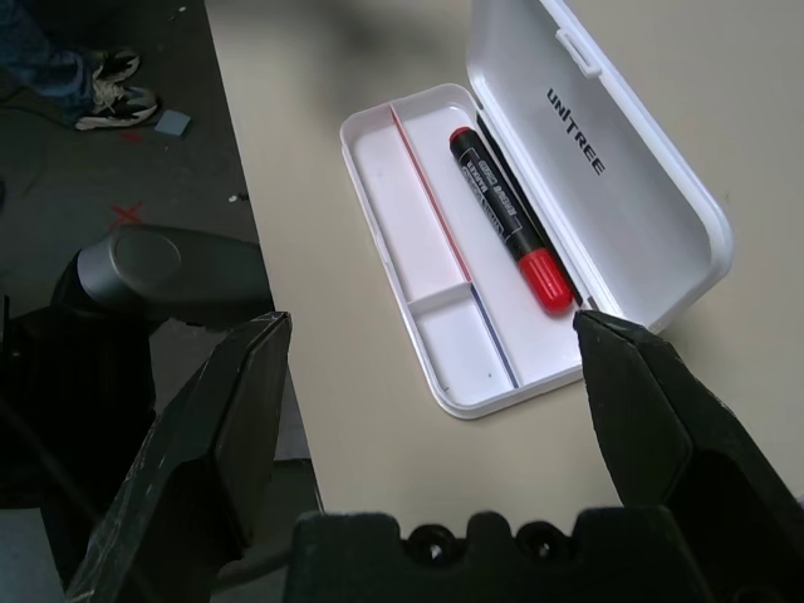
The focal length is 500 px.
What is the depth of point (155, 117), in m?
1.37
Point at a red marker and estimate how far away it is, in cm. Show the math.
Position in the image: (534, 260)
Edges: (496, 229), (524, 212)
Size in the image = sqrt((524 - 496)**2 + (229 - 212)**2) = 33 px
Real size ~ 1.7 cm
Distance from the camera = focal length * real size / size in the image = 500 * 1.7 / 33 = 25.8 cm
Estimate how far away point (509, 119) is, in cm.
28.7
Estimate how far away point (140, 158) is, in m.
1.32
